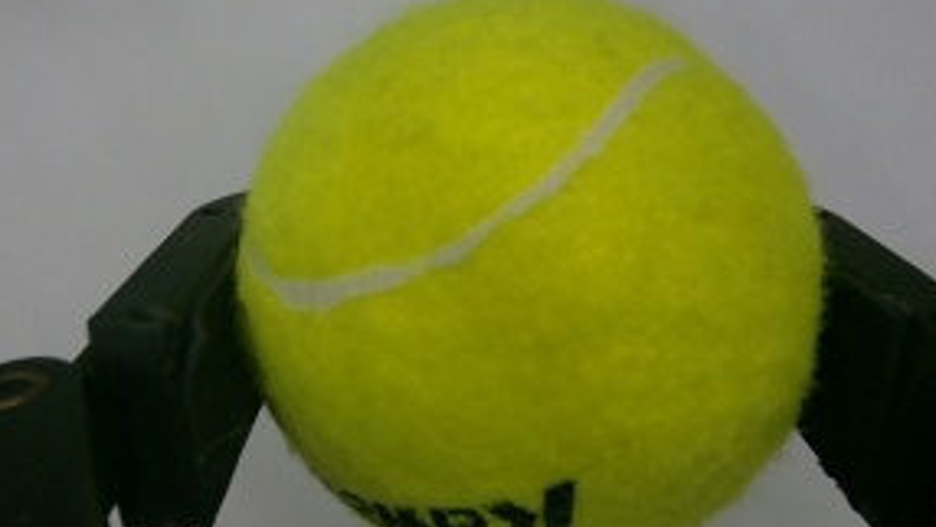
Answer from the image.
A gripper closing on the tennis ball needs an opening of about 5.9 cm.
